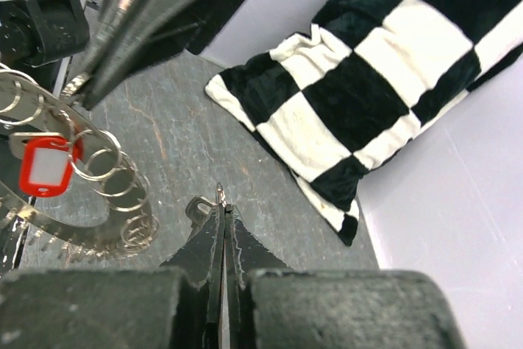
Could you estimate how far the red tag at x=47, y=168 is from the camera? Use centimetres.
I'd say 15.0 cm.

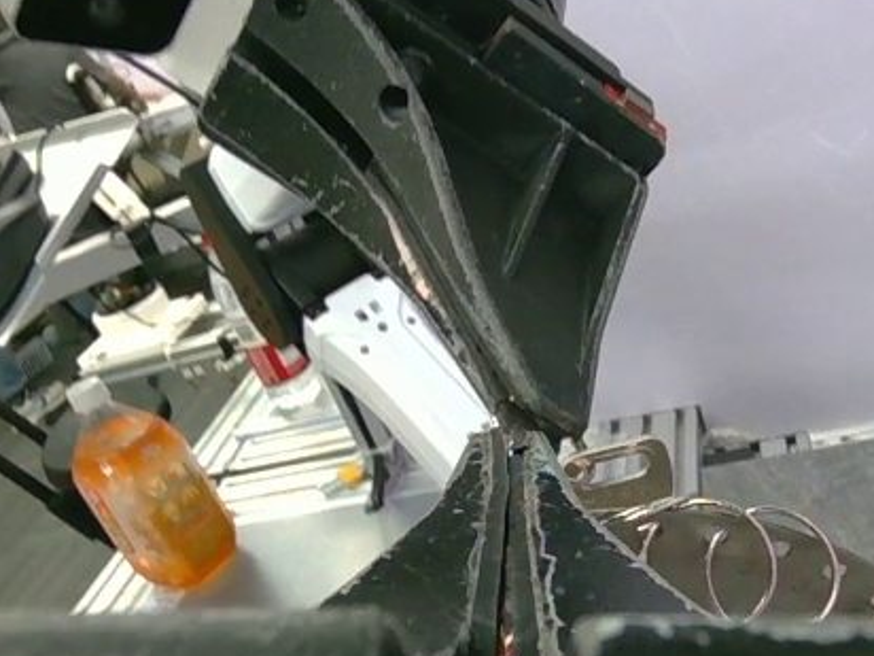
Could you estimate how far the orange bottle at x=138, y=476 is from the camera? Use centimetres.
I'd say 76.1 cm.

